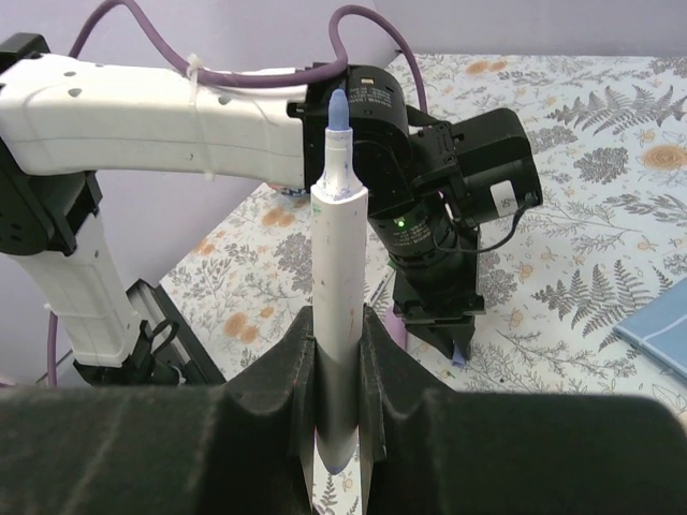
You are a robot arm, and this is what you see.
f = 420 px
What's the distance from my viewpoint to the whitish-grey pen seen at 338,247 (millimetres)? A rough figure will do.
93 millimeters.

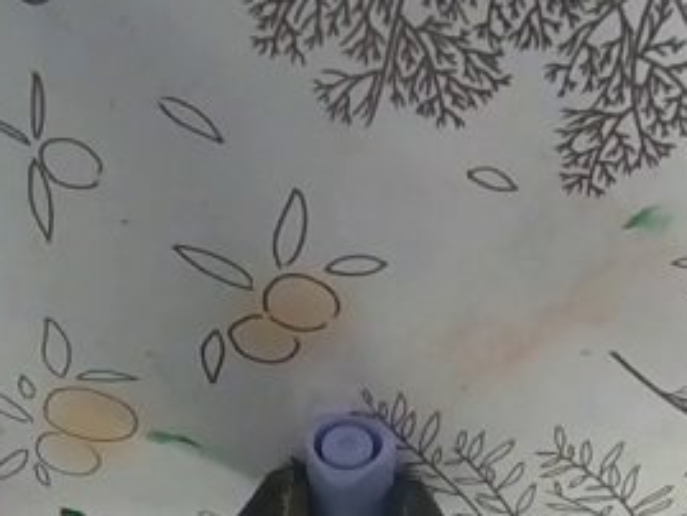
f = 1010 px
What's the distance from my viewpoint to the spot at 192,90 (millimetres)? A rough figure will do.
105 millimeters.

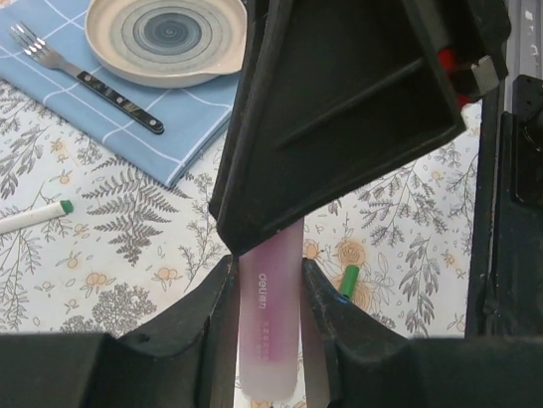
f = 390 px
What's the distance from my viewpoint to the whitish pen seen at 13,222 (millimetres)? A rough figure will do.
342 millimeters.

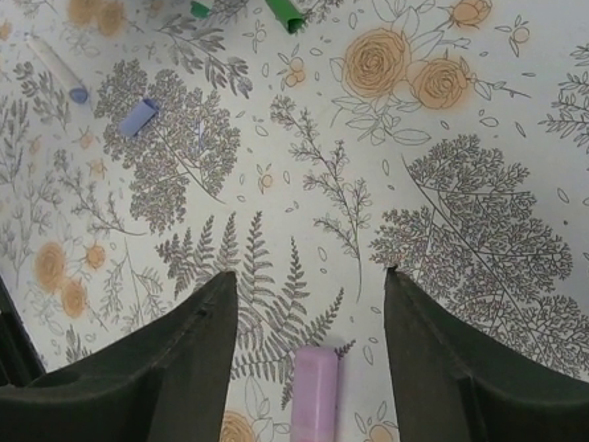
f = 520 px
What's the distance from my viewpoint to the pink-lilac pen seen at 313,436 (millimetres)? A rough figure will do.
265 millimeters.

